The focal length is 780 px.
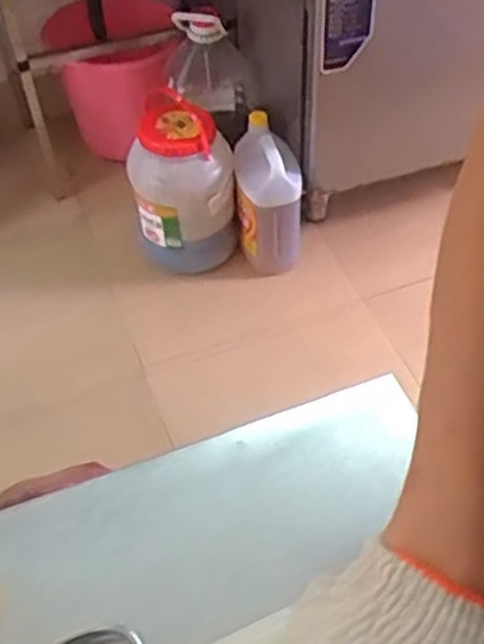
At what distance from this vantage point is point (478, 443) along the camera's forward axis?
0.989 ft

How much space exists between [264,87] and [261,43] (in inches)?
3.98

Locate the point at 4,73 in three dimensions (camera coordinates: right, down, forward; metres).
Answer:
(-0.600, -0.633, 2.050)

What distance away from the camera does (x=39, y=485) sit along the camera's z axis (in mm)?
1000

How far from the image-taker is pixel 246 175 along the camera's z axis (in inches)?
62.28

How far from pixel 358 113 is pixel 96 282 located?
67.1 cm

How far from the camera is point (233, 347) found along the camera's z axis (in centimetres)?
161.0

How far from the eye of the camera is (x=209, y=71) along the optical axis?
171.0 cm

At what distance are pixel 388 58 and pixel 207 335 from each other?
2.141ft

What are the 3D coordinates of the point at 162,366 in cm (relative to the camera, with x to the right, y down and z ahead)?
(-15.8, 9.0, 157.8)

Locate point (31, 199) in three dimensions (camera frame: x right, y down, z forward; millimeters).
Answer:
(-497, -292, 1908)

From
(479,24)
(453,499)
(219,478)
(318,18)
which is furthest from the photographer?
(479,24)

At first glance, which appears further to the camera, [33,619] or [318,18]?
[318,18]

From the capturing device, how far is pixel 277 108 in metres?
1.903

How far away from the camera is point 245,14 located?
5.561 feet

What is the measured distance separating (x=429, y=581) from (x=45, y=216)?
171.4 cm

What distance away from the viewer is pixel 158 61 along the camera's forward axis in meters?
1.772

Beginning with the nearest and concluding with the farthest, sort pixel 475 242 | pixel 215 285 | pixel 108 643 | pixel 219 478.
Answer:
pixel 475 242
pixel 108 643
pixel 219 478
pixel 215 285

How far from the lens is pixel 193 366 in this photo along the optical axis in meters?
1.583

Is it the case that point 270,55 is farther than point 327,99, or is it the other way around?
point 270,55

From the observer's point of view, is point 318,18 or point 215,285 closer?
point 318,18

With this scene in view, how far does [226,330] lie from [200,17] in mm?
630

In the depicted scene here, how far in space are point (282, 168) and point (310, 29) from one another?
283 mm
